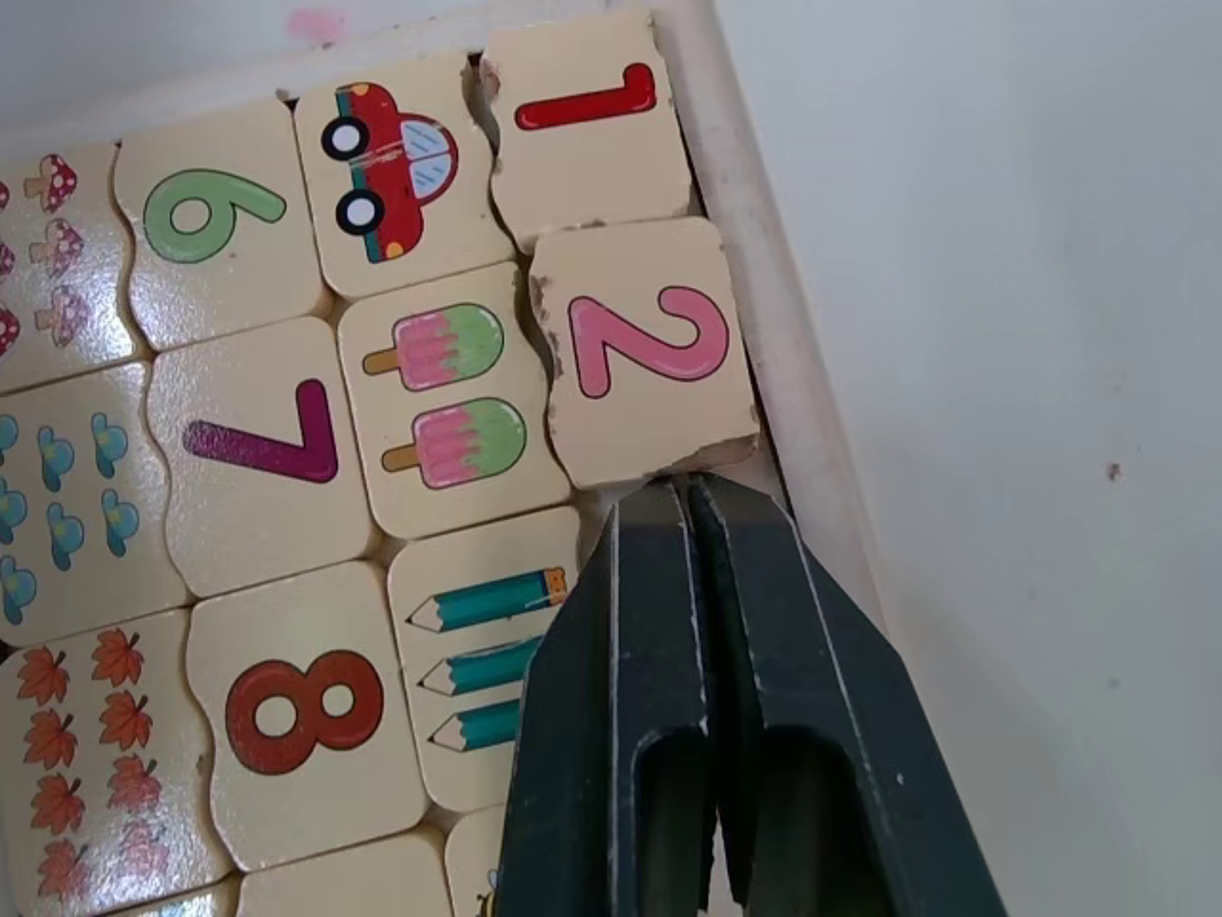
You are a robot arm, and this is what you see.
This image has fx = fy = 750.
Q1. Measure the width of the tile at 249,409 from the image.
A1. My estimate is 3 centimeters.

